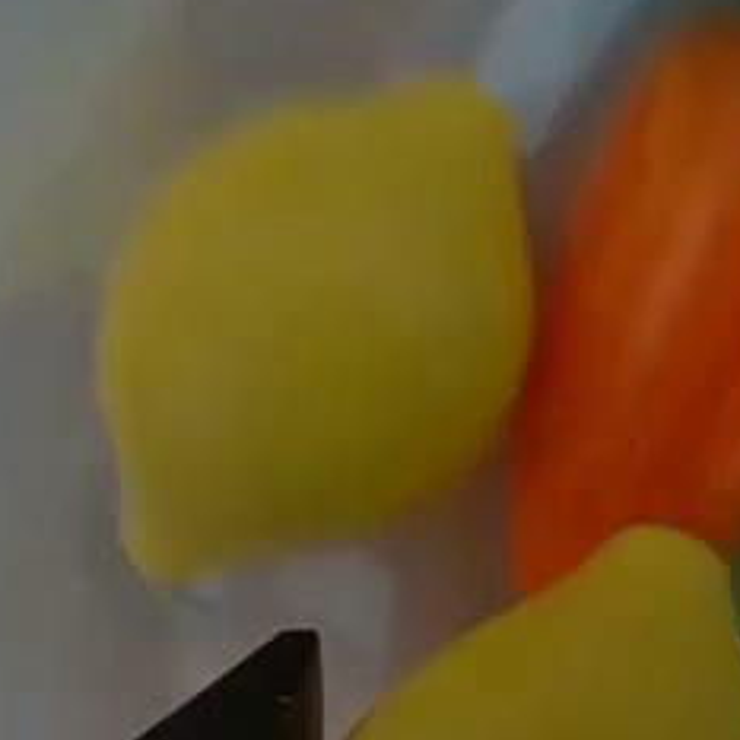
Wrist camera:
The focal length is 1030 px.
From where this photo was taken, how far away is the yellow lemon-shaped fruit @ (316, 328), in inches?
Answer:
Maybe 3.9 in.
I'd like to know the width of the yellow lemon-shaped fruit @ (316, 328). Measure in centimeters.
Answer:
Around 4.4 cm, I'd say.
